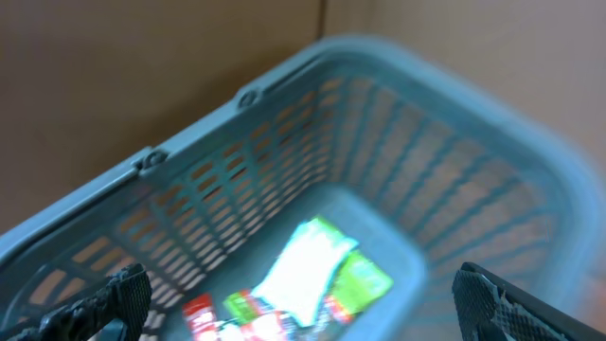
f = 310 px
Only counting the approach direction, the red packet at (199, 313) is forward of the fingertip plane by 210 mm.
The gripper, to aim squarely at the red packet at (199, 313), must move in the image down.
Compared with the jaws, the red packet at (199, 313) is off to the left.
